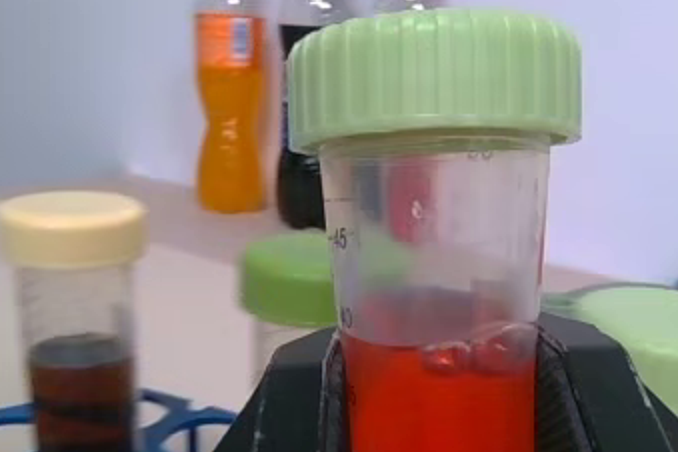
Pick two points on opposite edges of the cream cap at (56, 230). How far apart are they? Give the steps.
True size ≈ 3.3 cm
Edges: (1, 230), (145, 230)
Size in pixels = 145 − 1 = 144 px
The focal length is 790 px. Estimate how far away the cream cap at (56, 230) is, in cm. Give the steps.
Distance = focal length × true size / size in pixels = 790 × 3.3 / 144 = 18.1 cm
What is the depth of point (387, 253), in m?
0.086
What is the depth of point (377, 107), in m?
0.077
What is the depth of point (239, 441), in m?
0.076
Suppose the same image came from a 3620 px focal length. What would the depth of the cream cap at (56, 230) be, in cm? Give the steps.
Distance = focal length × true size / size in pixels = 3620 × 3.3 / 144 = 83.0 cm
